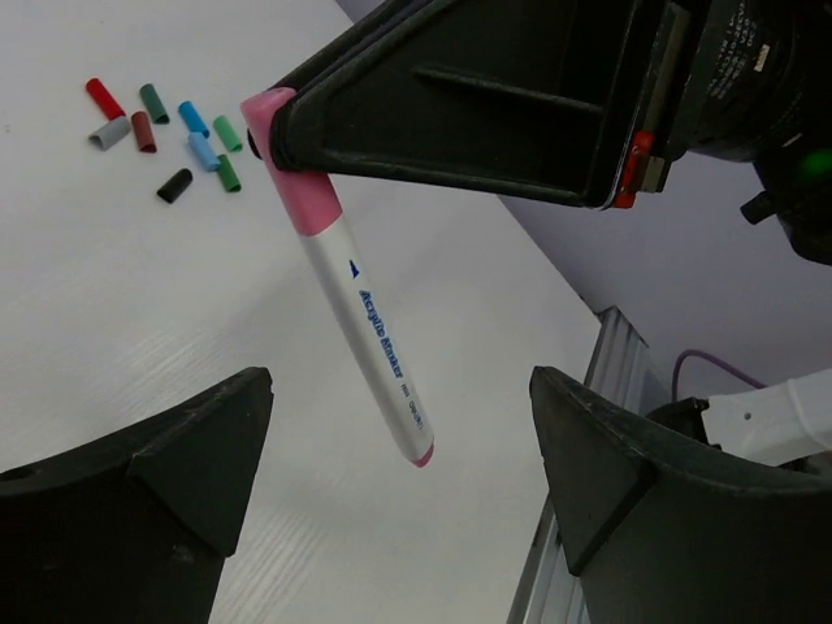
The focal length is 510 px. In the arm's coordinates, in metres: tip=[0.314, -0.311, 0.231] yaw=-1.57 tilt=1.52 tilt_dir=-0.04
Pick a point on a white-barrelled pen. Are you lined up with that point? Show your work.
White-barrelled pen: at (371, 325)
Going straight down, the gripper lands at: (391, 380)
Gap right in the image ≈ -0.014 m
Gap up in the image ≈ 0.009 m
Image right, in the arm's axes = (cos(yaw), sin(yaw)) = (cos(-1.57), sin(-1.57)) = (0.001, -1.000)
Image up, in the arm's axes = (-sin(yaw), cos(yaw)) = (1.000, 0.001)
Move = gap right · image right + gap up · image up = -0.014 · (0.001, -1.000) + 0.009 · (1.000, 0.001) = (0.009, 0.014) m
Goal = tip + move = (0.314, -0.311) + (0.009, 0.014) = (0.323, -0.297) m
Length of the move = √(0.009² + 0.014²) = 0.017 m
Lined up (within 0.02 m)? 0.017 < 0.02, so yes
